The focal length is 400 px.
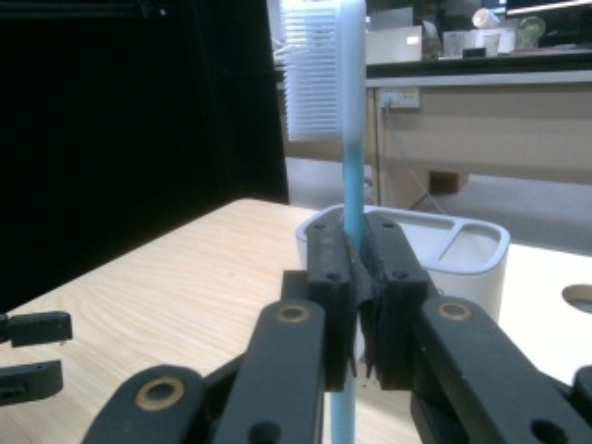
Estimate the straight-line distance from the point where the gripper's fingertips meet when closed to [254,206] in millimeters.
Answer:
574

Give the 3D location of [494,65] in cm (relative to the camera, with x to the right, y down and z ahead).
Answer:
(48.4, -38.1, 95.2)

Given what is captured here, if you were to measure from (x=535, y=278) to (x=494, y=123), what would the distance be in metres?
1.210

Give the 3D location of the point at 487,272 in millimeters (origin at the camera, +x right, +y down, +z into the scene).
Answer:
(114, 30, 234)

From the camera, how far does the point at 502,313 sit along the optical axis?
0.363m

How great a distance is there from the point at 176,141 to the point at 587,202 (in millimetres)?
1928

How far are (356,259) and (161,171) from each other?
4.799ft

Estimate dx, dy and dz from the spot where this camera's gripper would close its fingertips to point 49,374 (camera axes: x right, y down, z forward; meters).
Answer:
(-0.176, 0.094, 0.158)

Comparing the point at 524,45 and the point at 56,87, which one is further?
the point at 524,45

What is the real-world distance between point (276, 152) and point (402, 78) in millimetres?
578

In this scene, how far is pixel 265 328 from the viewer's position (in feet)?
0.220

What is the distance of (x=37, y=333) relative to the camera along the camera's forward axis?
0.318 metres

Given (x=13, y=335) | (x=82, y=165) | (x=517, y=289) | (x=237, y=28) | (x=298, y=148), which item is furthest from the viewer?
(x=298, y=148)

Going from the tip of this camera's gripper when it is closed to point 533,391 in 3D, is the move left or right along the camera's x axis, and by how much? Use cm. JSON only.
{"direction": "right", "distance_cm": 1.8}

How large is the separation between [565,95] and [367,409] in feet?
4.594

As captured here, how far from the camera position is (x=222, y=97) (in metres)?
1.504

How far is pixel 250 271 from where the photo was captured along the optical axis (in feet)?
1.615

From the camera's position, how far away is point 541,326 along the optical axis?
342 millimetres

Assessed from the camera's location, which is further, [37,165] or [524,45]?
[524,45]

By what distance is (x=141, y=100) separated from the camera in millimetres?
1359

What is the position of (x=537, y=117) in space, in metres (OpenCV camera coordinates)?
(0.834, -0.361, 1.344)

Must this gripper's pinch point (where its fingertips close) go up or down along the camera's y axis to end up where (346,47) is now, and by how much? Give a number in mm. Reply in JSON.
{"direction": "up", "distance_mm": 45}

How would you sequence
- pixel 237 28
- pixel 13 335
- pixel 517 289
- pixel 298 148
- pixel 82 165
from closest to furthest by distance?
pixel 13 335 → pixel 517 289 → pixel 82 165 → pixel 237 28 → pixel 298 148

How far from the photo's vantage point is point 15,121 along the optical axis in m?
1.104

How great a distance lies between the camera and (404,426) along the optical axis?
0.273 metres

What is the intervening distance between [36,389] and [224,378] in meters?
0.270
